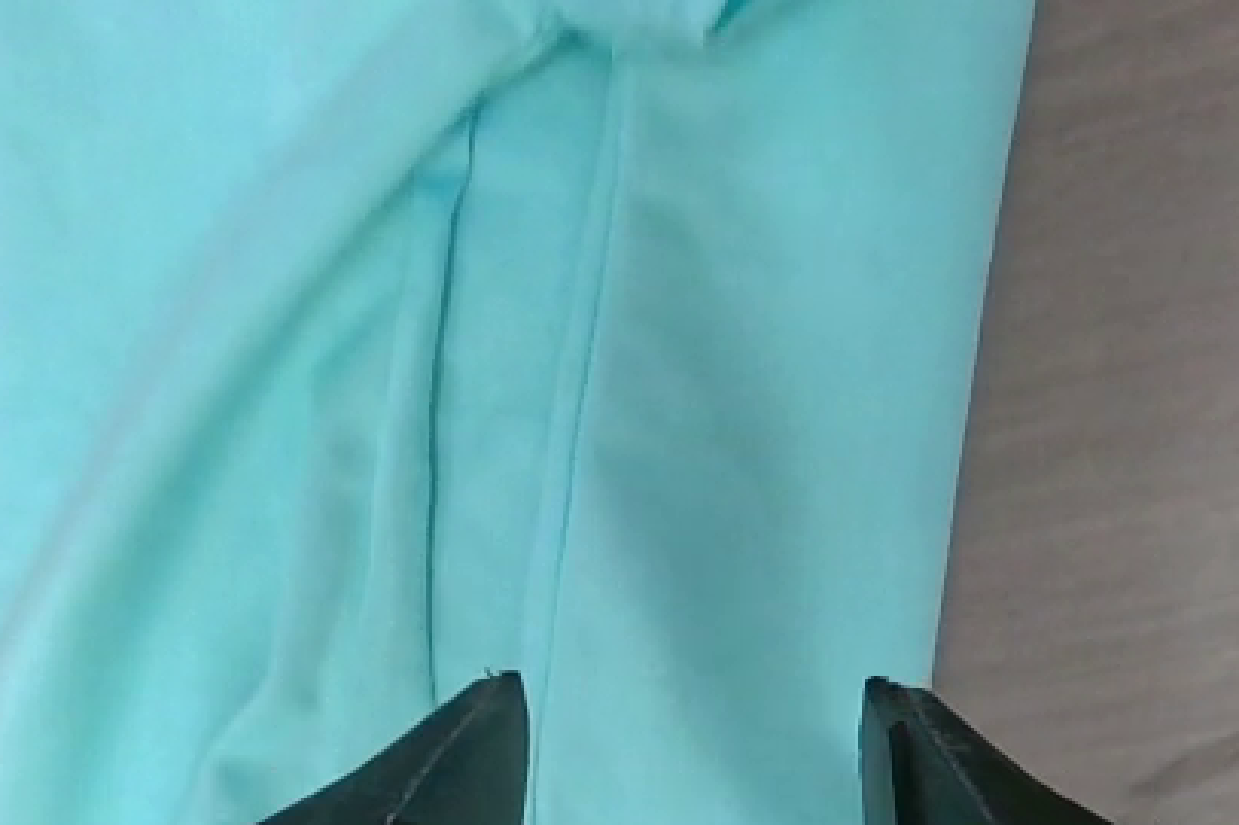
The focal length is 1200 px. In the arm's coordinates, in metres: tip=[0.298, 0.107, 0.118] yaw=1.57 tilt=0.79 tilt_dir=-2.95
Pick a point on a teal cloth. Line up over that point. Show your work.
Teal cloth: pixel (482, 245)
Spot straight below the gripper: (796, 612)
Error right in the image ≈ -0.065 m
Error up in the image ≈ 0.076 m
Image right, in the arm's axes = (cos(yaw), sin(yaw)) = (cos(1.57), sin(1.57)) = (0.001, 1.000)
Image up, in the arm's axes = (-sin(yaw), cos(yaw)) = (-1.000, 0.001)
Move = error right × image right + error up × image up = -0.065 × (0.001, 1.000) + 0.076 × (-1.000, 0.001) = (-0.076, -0.065) m
Goal = tip + move = (0.298, 0.107) + (-0.076, -0.065) = (0.222, 0.042) m
Length of the move = √((-0.076)² + (-0.065)²) = 0.100 m
Lined up already (within 0.02 m)? 0.100 ≥ 0.02, so no
